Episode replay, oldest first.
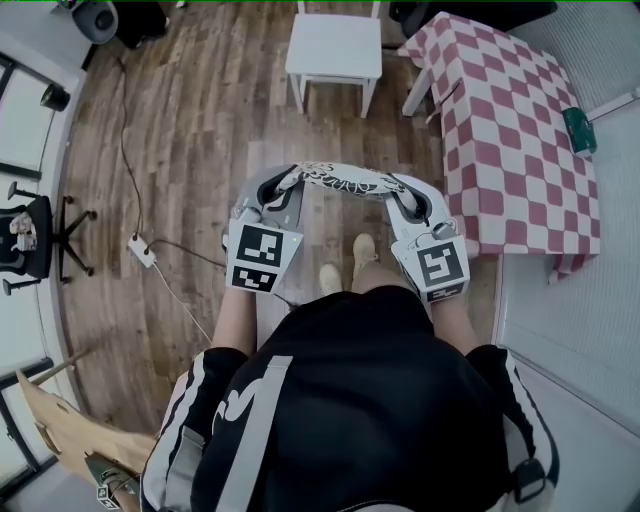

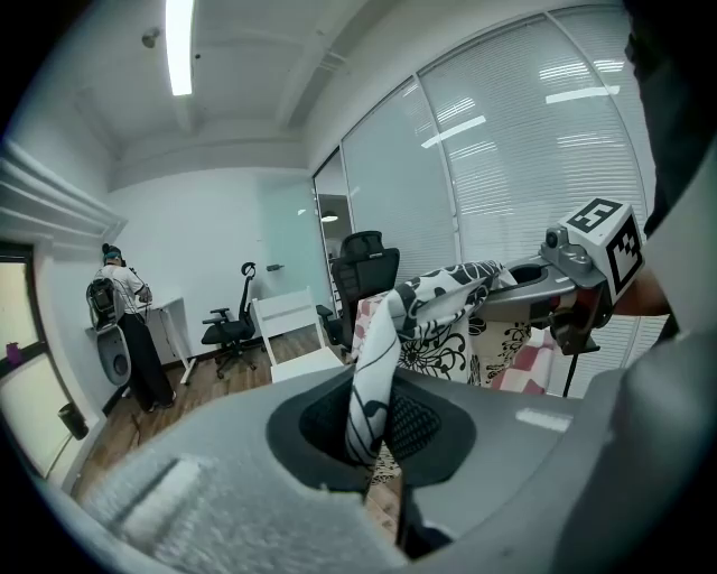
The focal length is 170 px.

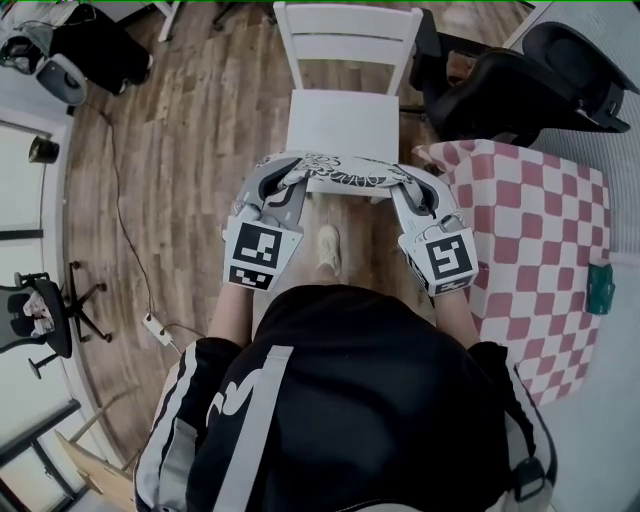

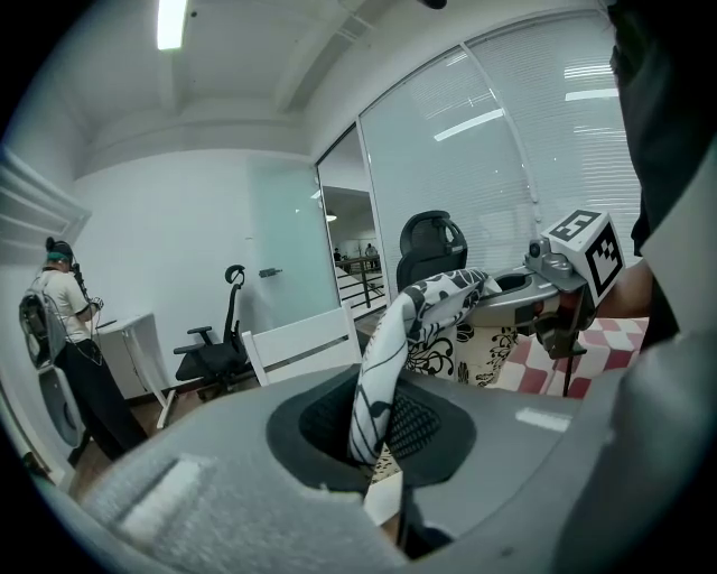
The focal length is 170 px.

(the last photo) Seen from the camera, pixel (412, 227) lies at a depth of 0.57 meters.
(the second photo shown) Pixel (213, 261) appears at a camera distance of 1.69 meters.
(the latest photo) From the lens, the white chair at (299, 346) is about 0.49 meters away.
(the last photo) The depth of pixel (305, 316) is 1.90 meters.
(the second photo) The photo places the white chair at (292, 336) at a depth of 2.26 meters.
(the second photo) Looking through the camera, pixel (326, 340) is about 2.06 meters away.
